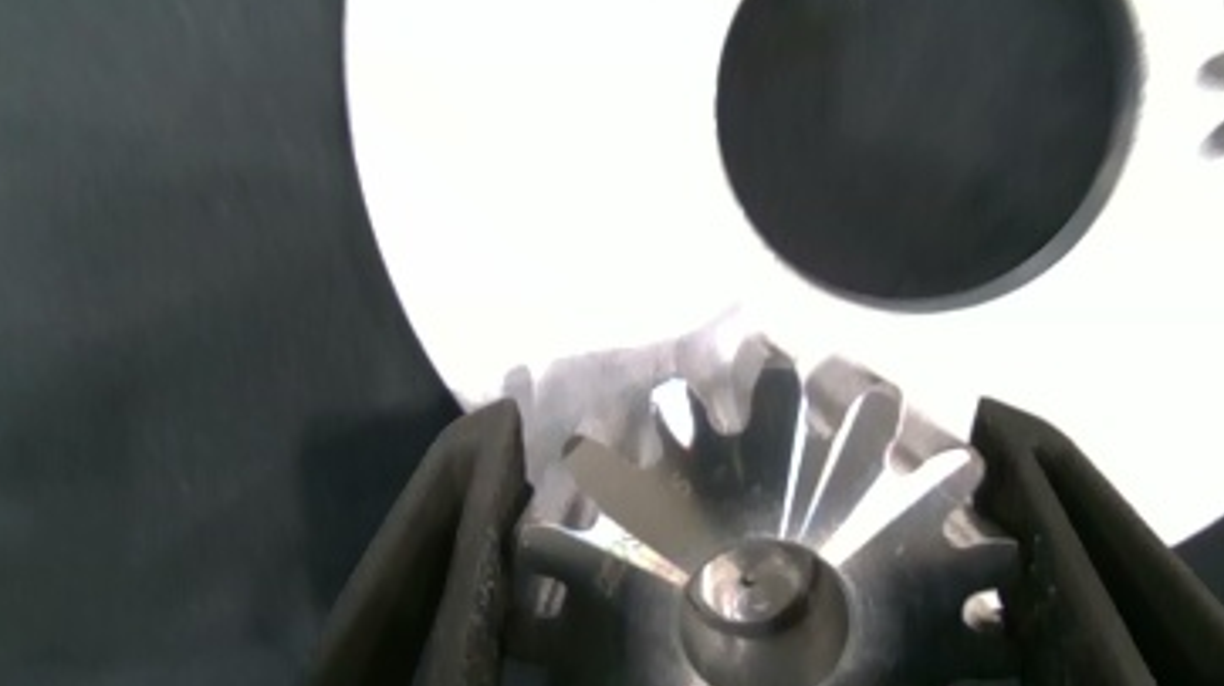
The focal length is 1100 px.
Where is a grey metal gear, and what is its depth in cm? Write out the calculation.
Pixel: (775, 562)
Opposite edges: (535, 594), (994, 622)
Span in pixels = √((994 − 535)² + (622 − 594)²) = 460 px
Physical span ≈ 4.3 cm
Distance from the camera = focal length × physical span / span in pixels = 1100 × 4.3 / 460 = 10.3 cm
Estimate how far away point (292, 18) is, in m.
0.132
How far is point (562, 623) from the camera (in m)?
0.104
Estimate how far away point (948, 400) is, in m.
0.141
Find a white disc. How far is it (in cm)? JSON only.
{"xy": [1195, 343], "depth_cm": 13.8}
